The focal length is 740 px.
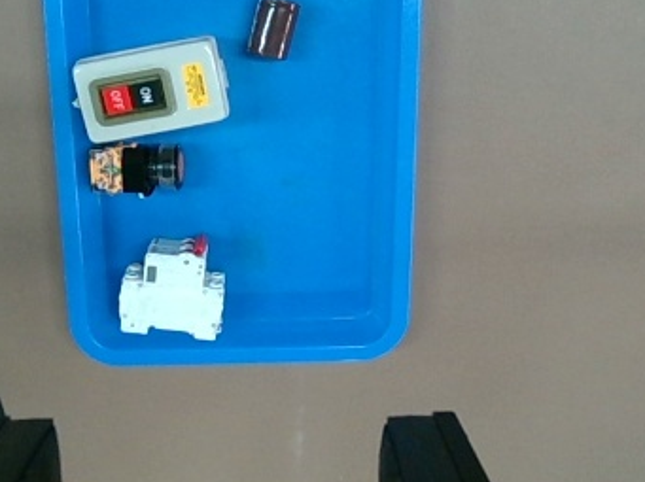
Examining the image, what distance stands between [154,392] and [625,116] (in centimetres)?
43.9

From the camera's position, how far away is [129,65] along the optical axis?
1.554 ft

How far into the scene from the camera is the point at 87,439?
2.066ft

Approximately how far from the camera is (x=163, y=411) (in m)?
0.63

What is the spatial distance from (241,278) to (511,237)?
22.0 centimetres

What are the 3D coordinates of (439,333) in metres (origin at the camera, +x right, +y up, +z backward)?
(0.096, -0.075, -0.626)

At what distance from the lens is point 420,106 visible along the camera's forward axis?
559 millimetres

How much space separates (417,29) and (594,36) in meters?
0.14

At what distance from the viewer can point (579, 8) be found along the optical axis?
54.6 centimetres

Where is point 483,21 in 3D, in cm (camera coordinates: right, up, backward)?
(11.9, 16.3, -54.2)

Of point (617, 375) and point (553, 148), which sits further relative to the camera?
point (617, 375)

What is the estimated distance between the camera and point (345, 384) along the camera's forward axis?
63.4 cm

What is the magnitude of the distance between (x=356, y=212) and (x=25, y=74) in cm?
27.4

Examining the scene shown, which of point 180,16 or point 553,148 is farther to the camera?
point 553,148

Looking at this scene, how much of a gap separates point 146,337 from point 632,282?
398mm

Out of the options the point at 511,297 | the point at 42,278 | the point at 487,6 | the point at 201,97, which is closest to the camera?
the point at 201,97

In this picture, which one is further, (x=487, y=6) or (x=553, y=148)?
(x=553, y=148)

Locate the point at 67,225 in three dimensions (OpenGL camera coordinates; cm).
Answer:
(-19.0, 1.1, -53.3)

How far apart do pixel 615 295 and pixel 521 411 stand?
5.01 inches

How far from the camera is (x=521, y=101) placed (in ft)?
1.85

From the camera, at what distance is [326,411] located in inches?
25.23

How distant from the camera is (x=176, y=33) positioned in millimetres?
522

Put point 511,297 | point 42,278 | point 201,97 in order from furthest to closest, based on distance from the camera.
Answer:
point 511,297 > point 42,278 > point 201,97
